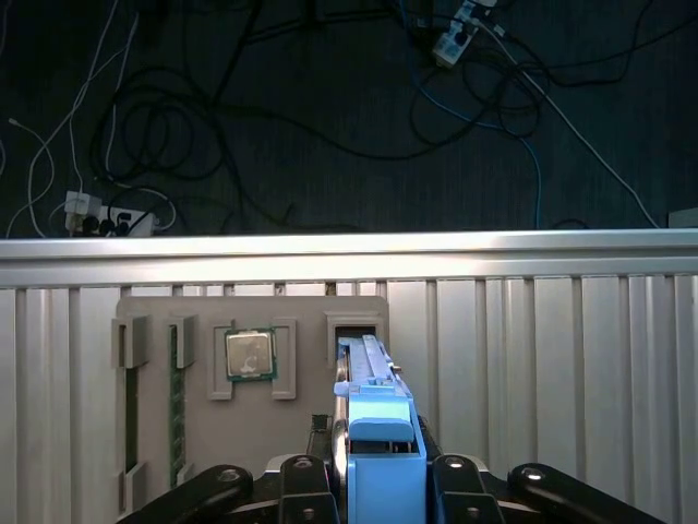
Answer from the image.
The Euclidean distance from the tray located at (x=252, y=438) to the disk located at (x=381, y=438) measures 23.3 cm.
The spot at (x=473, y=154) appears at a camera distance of 116.7 cm.
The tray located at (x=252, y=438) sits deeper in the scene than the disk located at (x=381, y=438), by 20.3 cm.
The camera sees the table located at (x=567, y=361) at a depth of 34.5 cm.
